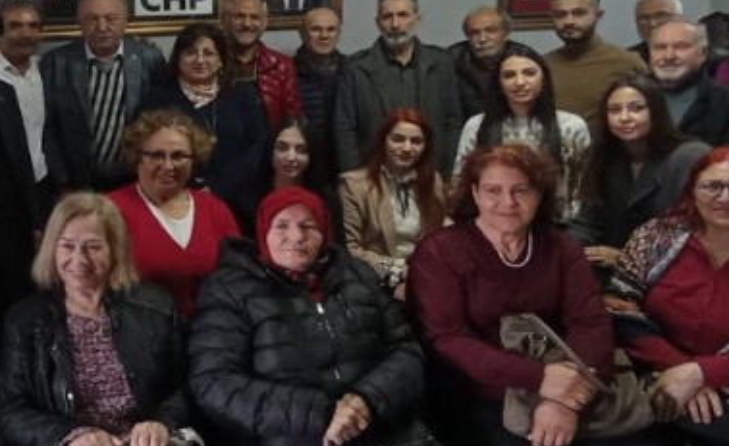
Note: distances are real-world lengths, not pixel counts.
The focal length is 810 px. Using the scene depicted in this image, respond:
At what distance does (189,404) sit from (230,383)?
0.50ft

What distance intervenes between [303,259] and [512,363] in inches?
23.7

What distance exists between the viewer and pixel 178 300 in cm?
243

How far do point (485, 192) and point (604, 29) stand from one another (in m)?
4.45

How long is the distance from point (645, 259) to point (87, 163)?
2037 mm

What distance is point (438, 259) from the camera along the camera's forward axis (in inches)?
91.2

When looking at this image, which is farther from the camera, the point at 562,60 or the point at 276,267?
the point at 562,60

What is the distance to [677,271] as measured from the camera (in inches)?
97.1

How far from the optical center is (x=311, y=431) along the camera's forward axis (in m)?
1.97

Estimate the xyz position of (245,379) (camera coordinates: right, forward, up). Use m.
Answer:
(-0.30, 2.01, -0.39)

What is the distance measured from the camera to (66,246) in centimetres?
195

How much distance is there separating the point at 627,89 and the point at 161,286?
1626 mm

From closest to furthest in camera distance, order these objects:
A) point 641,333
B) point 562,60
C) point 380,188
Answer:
point 641,333
point 380,188
point 562,60

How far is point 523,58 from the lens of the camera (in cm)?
308

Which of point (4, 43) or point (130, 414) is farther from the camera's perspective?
point (4, 43)

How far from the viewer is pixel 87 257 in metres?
1.94

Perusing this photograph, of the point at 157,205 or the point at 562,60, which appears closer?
the point at 157,205

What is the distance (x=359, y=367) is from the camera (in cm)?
214

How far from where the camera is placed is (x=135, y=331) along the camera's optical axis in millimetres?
2012

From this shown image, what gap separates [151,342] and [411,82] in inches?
83.1

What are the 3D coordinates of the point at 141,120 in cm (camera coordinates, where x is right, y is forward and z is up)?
(-72, 254, 33)

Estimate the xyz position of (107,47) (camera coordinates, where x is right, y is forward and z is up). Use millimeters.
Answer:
(-1067, 3219, 728)

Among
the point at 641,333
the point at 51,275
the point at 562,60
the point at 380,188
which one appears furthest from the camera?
the point at 562,60
